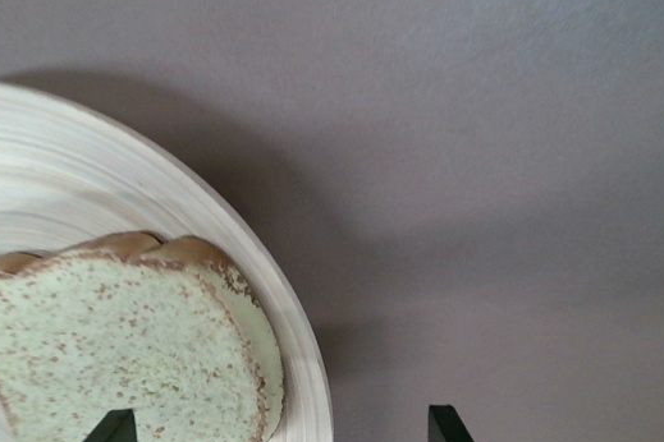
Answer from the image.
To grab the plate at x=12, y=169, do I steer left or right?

left

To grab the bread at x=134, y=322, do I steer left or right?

left

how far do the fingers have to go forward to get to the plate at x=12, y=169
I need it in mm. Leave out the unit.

51

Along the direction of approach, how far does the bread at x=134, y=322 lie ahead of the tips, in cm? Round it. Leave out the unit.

4

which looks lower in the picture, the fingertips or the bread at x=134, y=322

the fingertips

